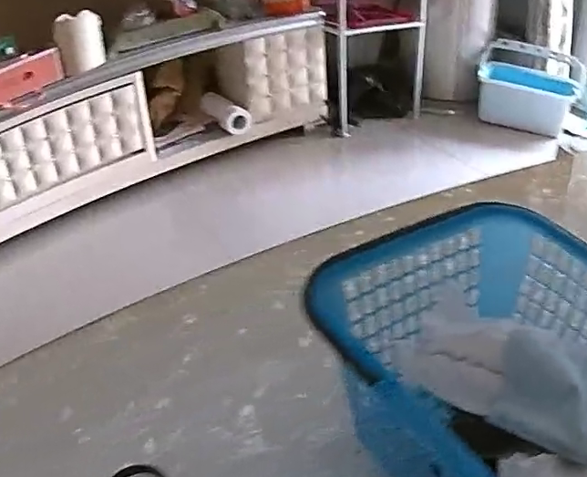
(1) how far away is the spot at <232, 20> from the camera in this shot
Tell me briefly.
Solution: I'd say 154 centimeters.
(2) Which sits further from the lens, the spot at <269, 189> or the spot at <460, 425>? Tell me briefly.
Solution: The spot at <269, 189> is deeper.
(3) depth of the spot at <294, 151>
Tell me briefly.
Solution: Close to 171 centimeters.
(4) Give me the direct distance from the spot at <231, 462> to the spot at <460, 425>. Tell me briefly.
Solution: I get 16 centimeters.
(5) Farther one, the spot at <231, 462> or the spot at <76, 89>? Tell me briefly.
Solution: The farther one is the spot at <76, 89>.
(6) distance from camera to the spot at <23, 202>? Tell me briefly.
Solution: Roughly 142 centimeters.
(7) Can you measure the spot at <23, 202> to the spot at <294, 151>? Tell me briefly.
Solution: ~81 centimeters
